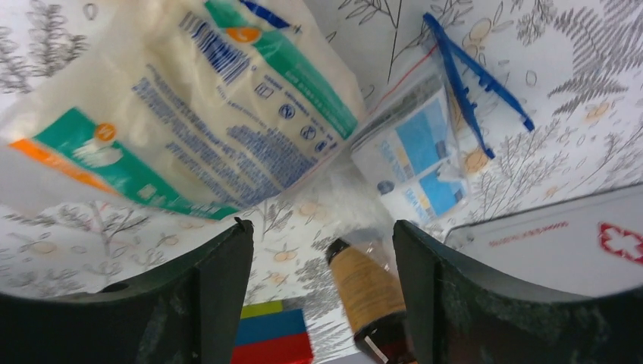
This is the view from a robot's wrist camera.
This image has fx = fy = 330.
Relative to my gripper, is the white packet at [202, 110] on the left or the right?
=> left
